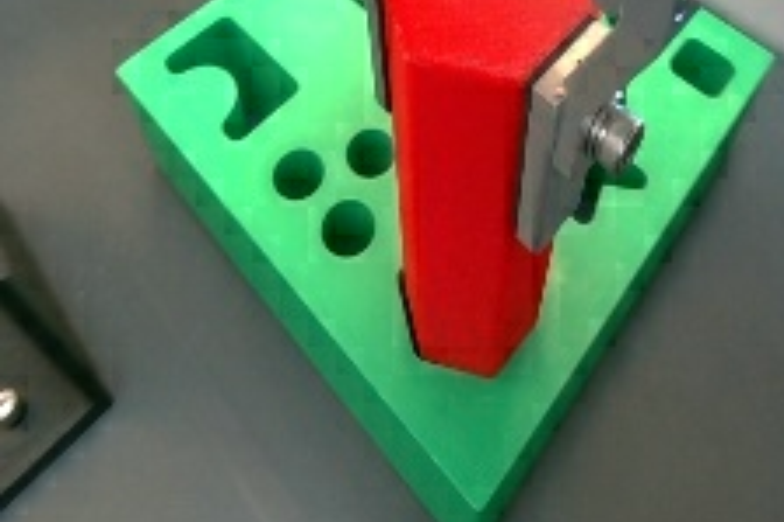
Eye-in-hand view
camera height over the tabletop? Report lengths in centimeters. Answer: The lens's height over the tabletop is 22.2 centimetres.
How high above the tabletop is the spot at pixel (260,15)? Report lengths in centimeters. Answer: The spot at pixel (260,15) is 4.8 centimetres above the tabletop.
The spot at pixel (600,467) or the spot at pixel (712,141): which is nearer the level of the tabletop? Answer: Of the spot at pixel (600,467) and the spot at pixel (712,141), the spot at pixel (600,467) is lower.
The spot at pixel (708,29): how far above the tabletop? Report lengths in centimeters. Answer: Relative to the tabletop, the height of the spot at pixel (708,29) is 4.8 centimetres.
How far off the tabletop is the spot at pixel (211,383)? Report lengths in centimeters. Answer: Relative to the tabletop, the height of the spot at pixel (211,383) is 0.0 centimetres.
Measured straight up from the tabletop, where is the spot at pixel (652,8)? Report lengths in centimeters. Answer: The spot at pixel (652,8) is 16.4 centimetres above the tabletop.
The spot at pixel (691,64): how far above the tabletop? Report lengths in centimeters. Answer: The spot at pixel (691,64) is 3.4 centimetres above the tabletop.
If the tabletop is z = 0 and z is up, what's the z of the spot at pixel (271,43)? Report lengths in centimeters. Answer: Relative to the tabletop, the height of the spot at pixel (271,43) is 4.8 centimetres.
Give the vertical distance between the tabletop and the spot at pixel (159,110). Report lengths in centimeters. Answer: Relative to the tabletop, the height of the spot at pixel (159,110) is 4.9 centimetres.
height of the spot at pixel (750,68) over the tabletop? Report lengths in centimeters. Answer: Measured up from the tabletop, the spot at pixel (750,68) is at 4.9 centimetres.
